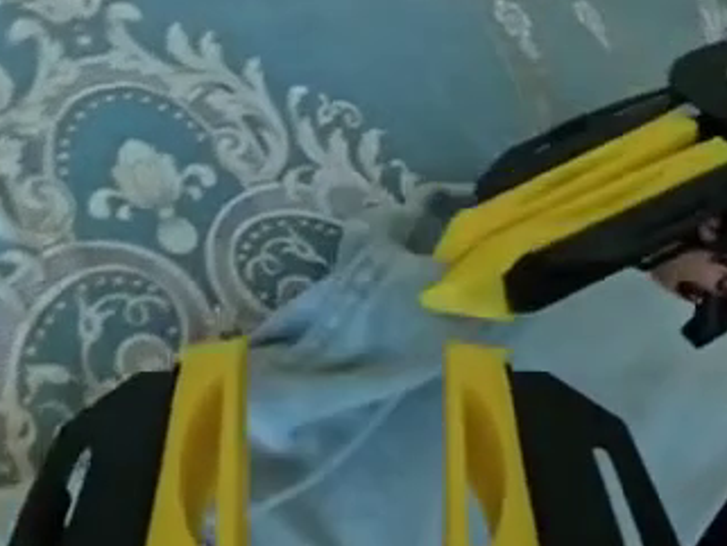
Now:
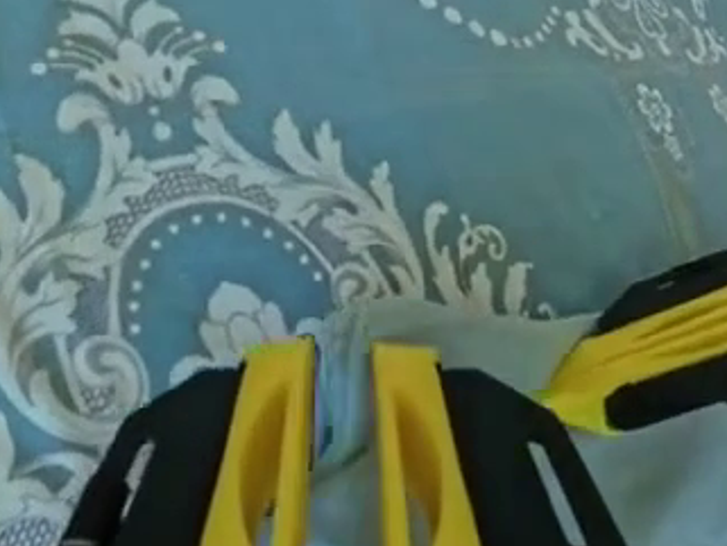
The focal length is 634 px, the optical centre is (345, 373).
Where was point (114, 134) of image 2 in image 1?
[49, 44]
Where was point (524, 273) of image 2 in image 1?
[377, 137]
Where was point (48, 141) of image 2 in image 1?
[2, 50]
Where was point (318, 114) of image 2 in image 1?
[203, 25]
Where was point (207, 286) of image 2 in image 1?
[117, 142]
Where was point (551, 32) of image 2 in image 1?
out of view
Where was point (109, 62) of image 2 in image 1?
out of view
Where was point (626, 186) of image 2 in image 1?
[477, 77]
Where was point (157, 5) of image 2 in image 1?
out of view
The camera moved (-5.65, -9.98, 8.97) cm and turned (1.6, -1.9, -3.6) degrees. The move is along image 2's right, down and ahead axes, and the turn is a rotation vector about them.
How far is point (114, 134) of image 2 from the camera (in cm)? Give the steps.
In image 1: (49, 44)
Lens distortion: too large to triangulate
Depth ≈ 26.1 cm
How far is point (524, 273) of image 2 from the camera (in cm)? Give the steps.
In image 1: (377, 137)
Lens distortion: too large to triangulate
Depth ≈ 36.2 cm
